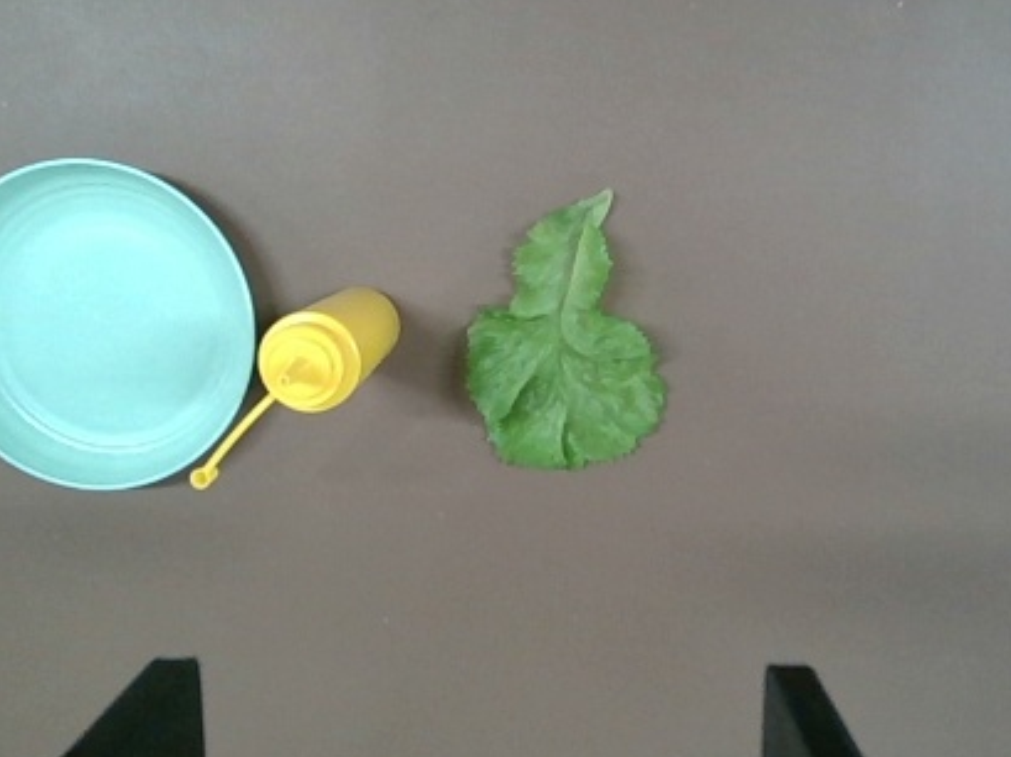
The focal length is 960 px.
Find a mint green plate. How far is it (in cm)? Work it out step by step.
Location: (90, 327)
Edges: (88, 162), (88, 488)
Apparent size = 488 - 162 = 326 px
True size ≈ 19.7 cm
Depth = focal length · true size / apparent size = 960 · 19.7 / 326 = 58.0 cm
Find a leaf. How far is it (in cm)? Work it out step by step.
Location: (562, 377)
Edges: (526, 242), (588, 463)
Apparent size = √((588 - 526)² + (463 - 242)²) = 230 px
True size ≈ 14.0 cm
Depth = focal length · true size / apparent size = 960 · 14.0 / 230 = 58.4 cm
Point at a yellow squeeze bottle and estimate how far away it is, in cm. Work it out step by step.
Location: (327, 347)
Edges: (260, 344), (304, 413)
Apparent size = √((304 - 260)² + (413 - 344)²) = 82 px
True size ≈ 3.7 cm
Depth = focal length · true size / apparent size = 960 · 3.7 / 82 = 43.3 cm
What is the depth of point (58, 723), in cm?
63.3
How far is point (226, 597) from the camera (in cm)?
61.6
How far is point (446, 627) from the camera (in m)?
0.616
